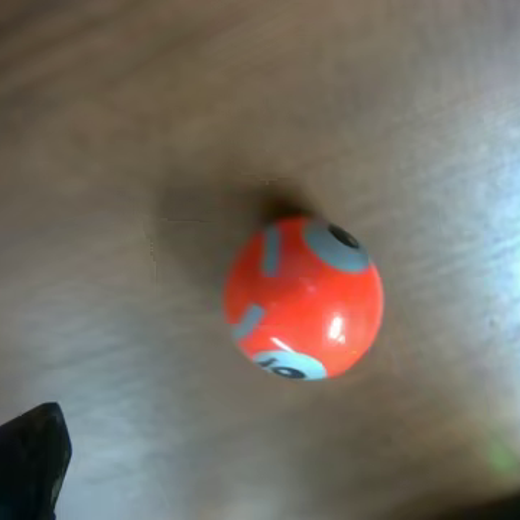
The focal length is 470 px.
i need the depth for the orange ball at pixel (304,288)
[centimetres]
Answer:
Maybe 14.8 centimetres.
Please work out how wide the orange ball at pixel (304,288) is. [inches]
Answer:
It measures about 2.1 inches.
